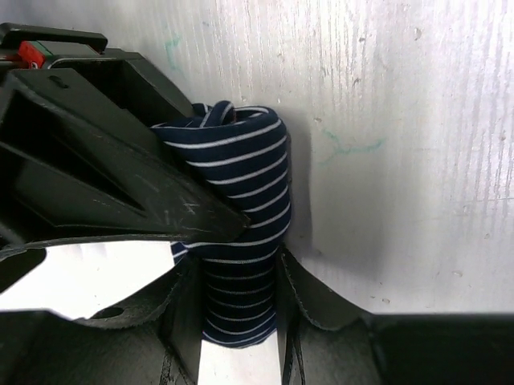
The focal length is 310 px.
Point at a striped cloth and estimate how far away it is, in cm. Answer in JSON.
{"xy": [236, 146], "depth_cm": 10.5}
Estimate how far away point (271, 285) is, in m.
0.129
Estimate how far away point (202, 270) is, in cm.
10.5
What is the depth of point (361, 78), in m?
0.114
